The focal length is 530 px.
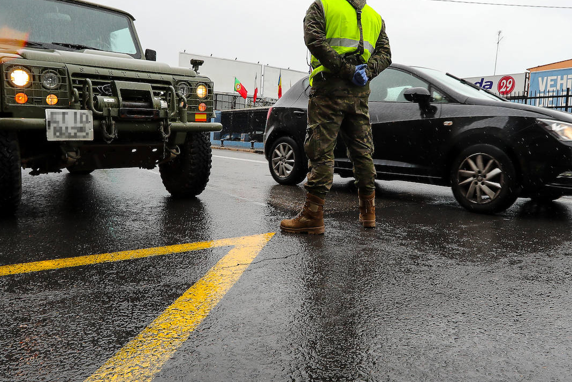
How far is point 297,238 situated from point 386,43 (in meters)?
1.86

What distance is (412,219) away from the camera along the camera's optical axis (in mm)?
4960

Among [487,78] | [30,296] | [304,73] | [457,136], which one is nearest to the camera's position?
[30,296]

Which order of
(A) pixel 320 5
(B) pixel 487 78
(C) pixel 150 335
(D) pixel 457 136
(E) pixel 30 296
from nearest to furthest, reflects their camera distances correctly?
(C) pixel 150 335, (E) pixel 30 296, (A) pixel 320 5, (D) pixel 457 136, (B) pixel 487 78

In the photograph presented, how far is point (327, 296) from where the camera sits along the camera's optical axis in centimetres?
268

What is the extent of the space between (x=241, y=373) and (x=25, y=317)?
108 cm

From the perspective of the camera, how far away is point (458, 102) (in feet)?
18.3

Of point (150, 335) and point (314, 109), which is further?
point (314, 109)

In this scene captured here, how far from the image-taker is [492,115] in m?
5.28

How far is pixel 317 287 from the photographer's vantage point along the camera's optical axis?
2825mm

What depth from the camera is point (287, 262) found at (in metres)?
3.32

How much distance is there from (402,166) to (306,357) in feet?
13.8

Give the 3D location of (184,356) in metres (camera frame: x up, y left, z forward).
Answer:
(-0.61, 0.37, 1.96)

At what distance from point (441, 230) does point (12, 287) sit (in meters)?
3.25

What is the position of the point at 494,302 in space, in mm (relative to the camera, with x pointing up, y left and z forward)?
(-557, -1040, 2684)

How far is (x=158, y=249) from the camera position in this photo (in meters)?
3.57

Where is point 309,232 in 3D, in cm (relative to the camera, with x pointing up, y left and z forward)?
(-33, -18, 418)

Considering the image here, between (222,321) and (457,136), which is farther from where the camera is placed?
(457,136)

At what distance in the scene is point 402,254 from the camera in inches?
142

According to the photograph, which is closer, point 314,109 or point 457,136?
point 314,109

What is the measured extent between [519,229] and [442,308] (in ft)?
8.05

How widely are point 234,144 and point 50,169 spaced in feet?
58.2

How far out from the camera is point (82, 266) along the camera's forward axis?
3.13 m
